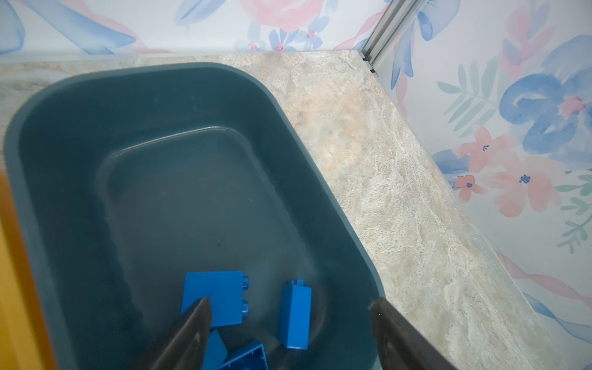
- The point at (334, 182) nearer to the lens than the point at (271, 43)?
- Yes
- Between the point at (334, 182) and the point at (140, 37), how far is it?
- ~10.9 inches
- Any idea how far the point at (282, 67) is from the point at (70, 150)?
- ~10.1 inches
- which is deeper the point at (431, 86) or the point at (140, 37)
- The point at (431, 86)
- Looking at this photo, what's the depth of the point at (220, 296)?
- ~5.5 inches
- So how far away from us is the point at (70, 150) in this picture?
- ~5.5 inches
- The point at (282, 67) — depth?
- ~11.9 inches
